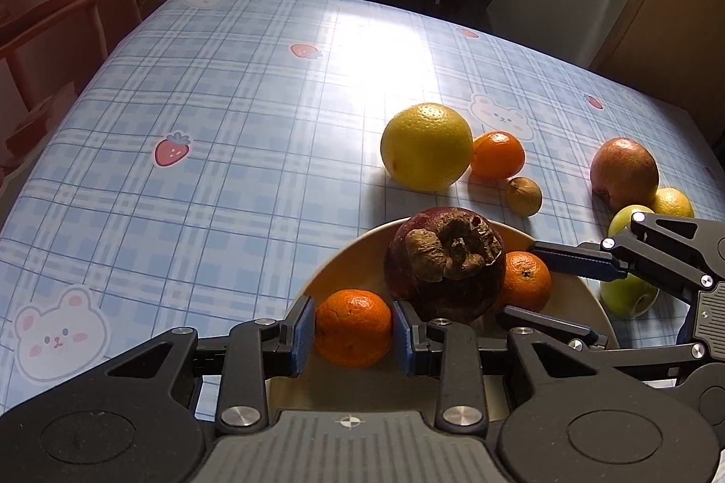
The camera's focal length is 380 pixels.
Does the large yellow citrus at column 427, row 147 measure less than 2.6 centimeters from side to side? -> no
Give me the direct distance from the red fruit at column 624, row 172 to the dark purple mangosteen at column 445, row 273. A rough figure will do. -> about 21 centimeters
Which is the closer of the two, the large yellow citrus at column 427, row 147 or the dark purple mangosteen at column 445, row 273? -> the dark purple mangosteen
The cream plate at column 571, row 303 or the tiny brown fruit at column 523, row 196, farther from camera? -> the tiny brown fruit
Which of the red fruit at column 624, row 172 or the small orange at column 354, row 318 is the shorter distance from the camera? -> the small orange
